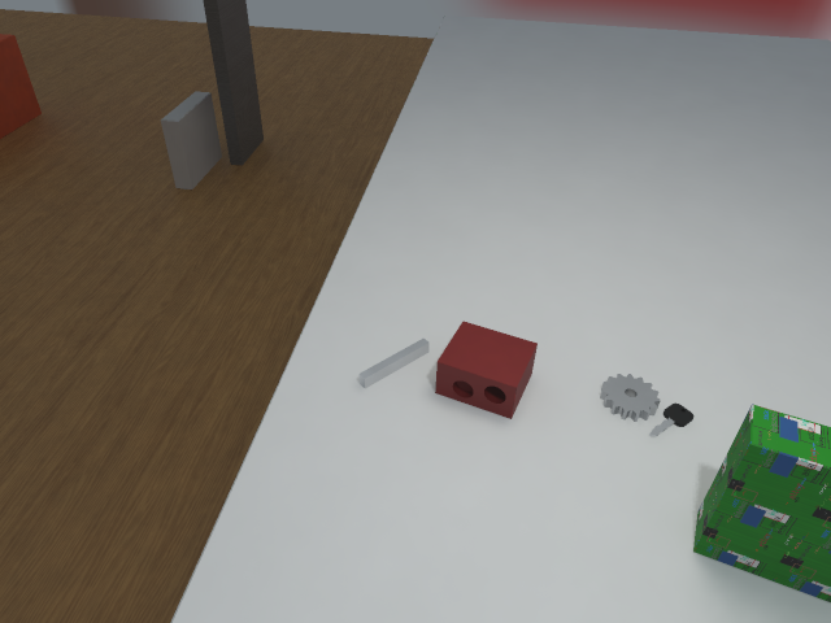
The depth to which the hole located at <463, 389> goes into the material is 0.8cm.
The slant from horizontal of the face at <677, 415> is 1°.
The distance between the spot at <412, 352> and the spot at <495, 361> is 8.3cm.
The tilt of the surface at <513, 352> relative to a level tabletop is 0°.
